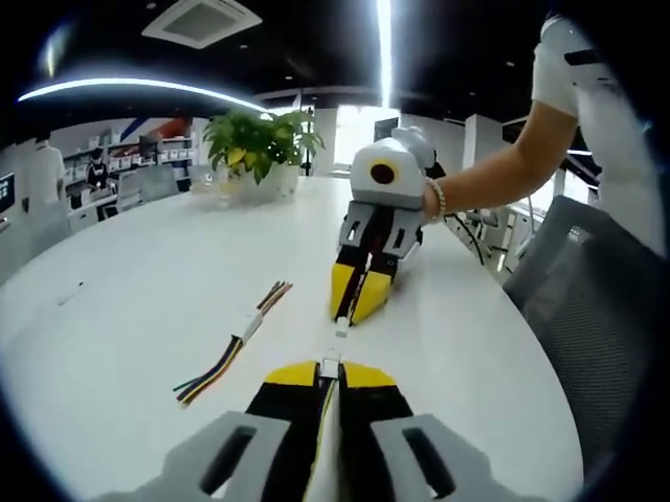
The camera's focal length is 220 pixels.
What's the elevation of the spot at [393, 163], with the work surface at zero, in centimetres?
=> approximately 13.0 cm
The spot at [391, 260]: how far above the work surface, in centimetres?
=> approximately 4.6 cm
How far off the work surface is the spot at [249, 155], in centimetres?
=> approximately 14.4 cm
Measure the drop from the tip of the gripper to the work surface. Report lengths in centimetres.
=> approximately 2.6 cm
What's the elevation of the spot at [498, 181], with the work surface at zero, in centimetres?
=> approximately 13.9 cm
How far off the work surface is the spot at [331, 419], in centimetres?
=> approximately 0.0 cm
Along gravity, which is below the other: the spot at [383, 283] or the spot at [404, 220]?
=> the spot at [383, 283]
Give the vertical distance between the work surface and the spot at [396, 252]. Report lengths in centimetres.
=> approximately 5.2 cm
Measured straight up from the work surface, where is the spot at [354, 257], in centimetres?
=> approximately 4.3 cm
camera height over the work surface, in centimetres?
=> approximately 12.5 cm
